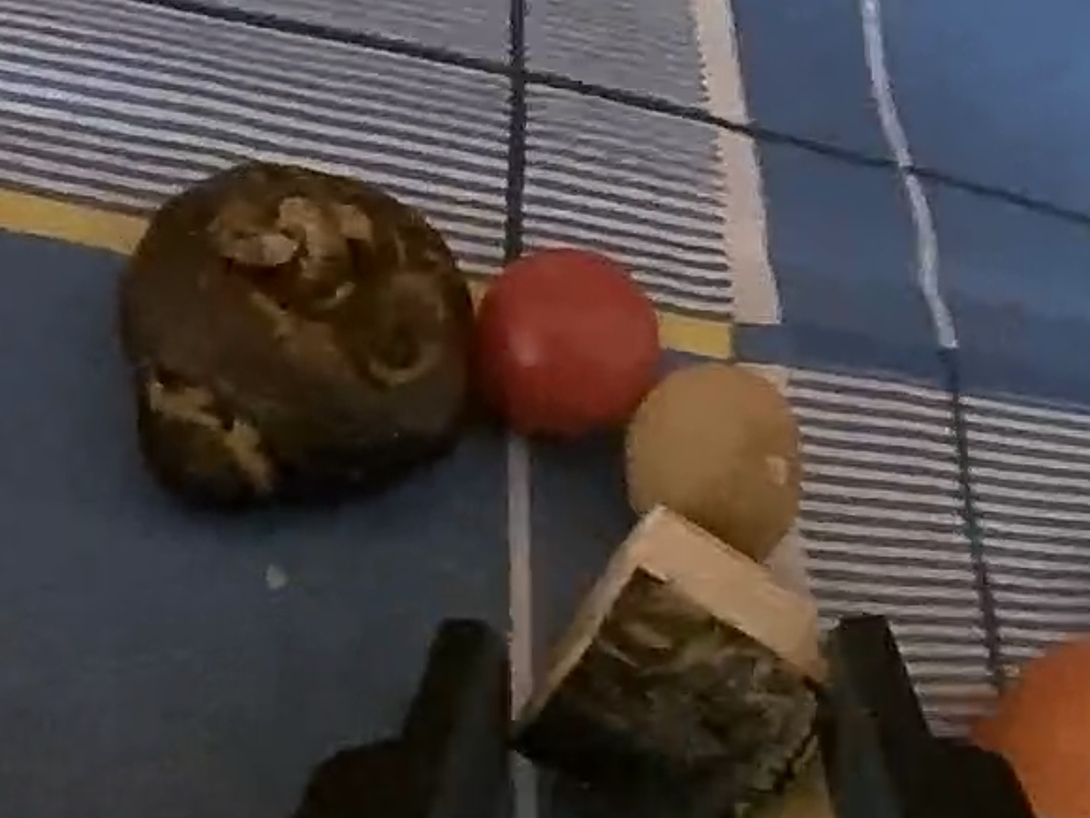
Operator: In a mirrored, selfie-style preview of this shot, which way from the big dark knobbly fruit near (294, 354) is the small red fruit near (566, 339): right or left?
(1) left
(2) right
Robot: (1) left
Operator: Which way would a fan aimed from the big dark knobbly fruit near (294, 354) at the tan round fruit near (711, 439) push the air, left or right as seen by the camera?
(1) right
(2) left
Robot: (1) right
